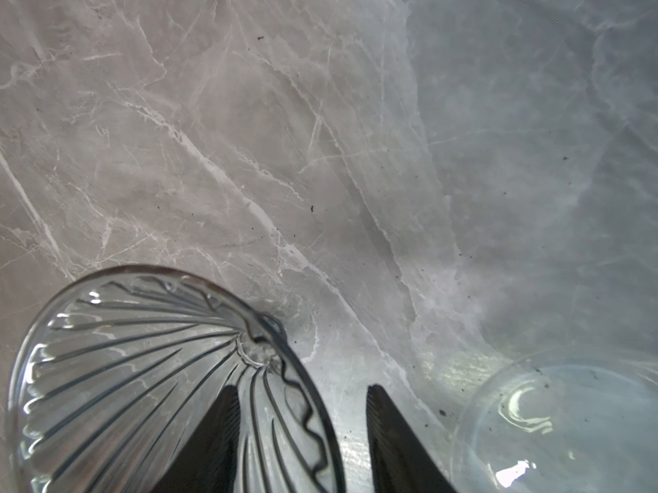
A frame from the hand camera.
Q: distance from camera to the spot at pixel x=401, y=23? Answer in a sentence.
A: Seen from the camera, the spot at pixel x=401, y=23 lies at a depth of 13.8cm.
Q: the depth at the spot at pixel x=306, y=339? Answer in a sentence.
A: The camera is separated from the spot at pixel x=306, y=339 by 15.7cm.
Q: Give the depth of the spot at pixel x=433, y=372 relative to the camera. Answer in a sentence.
A: The depth at the spot at pixel x=433, y=372 is 14.9cm.
